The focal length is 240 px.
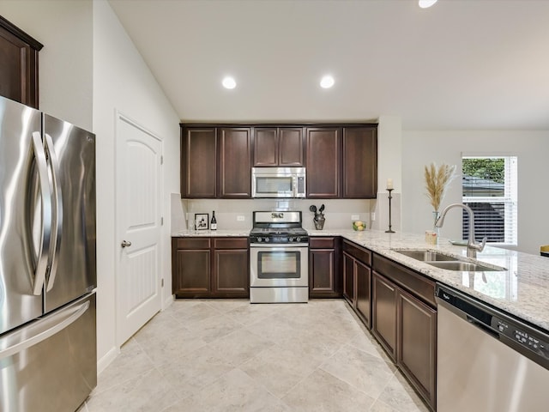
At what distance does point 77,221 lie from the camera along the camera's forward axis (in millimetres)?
1506

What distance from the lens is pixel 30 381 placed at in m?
1.19

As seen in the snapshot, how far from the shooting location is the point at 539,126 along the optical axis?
394cm

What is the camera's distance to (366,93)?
3211 mm

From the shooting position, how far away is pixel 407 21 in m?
2.29

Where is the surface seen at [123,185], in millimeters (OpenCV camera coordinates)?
(-1395, -187, 2227)

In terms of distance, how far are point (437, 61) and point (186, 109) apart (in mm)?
3199

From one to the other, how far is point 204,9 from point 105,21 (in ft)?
2.75

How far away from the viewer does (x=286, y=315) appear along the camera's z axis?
292cm

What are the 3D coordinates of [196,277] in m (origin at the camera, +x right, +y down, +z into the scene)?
(-1.09, 1.01, 3.37)

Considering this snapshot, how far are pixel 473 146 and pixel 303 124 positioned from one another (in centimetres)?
299

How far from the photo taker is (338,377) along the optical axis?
1.86 meters

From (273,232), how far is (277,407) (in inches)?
80.4

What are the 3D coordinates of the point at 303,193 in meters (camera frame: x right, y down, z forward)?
(0.44, -0.19, 3.69)

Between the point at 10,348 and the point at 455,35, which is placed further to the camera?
the point at 455,35

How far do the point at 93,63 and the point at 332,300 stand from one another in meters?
3.60

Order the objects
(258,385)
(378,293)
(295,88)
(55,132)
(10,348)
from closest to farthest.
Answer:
(10,348)
(55,132)
(258,385)
(378,293)
(295,88)

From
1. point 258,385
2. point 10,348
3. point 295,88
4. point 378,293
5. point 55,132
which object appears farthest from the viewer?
point 295,88

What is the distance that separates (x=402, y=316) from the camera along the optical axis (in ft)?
5.93

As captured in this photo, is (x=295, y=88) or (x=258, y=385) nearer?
(x=258, y=385)

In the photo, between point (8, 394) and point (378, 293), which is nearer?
point (8, 394)

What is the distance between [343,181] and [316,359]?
2.50 metres

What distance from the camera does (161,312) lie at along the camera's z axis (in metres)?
2.97
